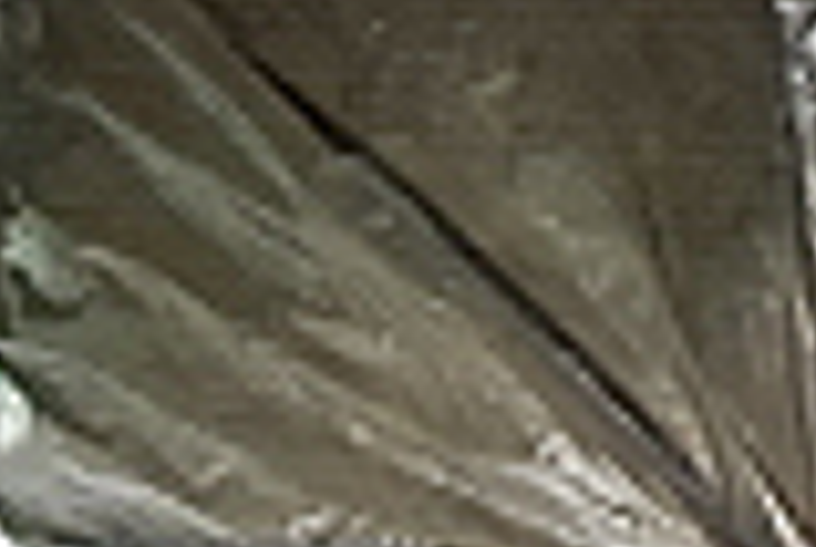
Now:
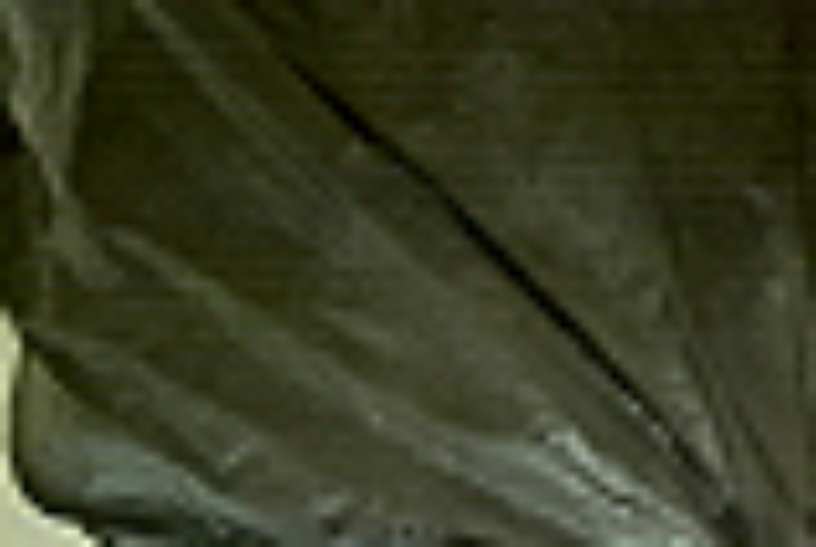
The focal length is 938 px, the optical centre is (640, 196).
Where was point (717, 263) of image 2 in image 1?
moved
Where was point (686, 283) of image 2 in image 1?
moved
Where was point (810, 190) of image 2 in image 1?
moved
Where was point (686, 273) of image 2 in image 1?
moved
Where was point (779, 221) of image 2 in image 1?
moved
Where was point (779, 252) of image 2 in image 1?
moved
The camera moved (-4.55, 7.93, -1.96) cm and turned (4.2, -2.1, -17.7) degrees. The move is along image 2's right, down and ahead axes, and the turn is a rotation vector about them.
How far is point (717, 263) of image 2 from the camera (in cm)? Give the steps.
In image 1: it moved, so can't triangulate
Depth ≈ 13.3 cm
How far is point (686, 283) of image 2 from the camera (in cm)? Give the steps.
In image 1: it moved, so can't triangulate
Depth ≈ 13.2 cm
